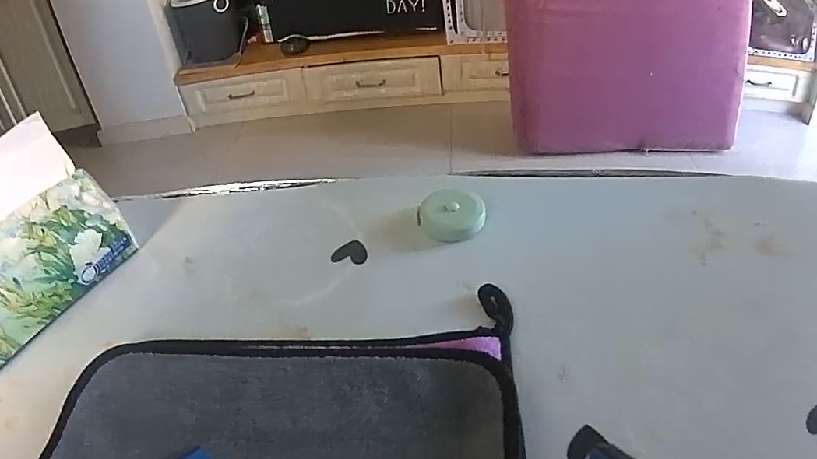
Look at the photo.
Accounting for perspective, the smaller of the pink cushion at pixel <625, 40> and the small green round tape measure is the small green round tape measure.
Carrying the small green round tape measure to the pink cushion at pixel <625, 40> means a horizontal move to the right in the frame.
Pushing the pink cushion at pixel <625, 40> to the small green round tape measure moves it, in depth from the camera, closer
Along the image's vertical axis, the pink cushion at pixel <625, 40> is displaced from the small green round tape measure in this direction: up.
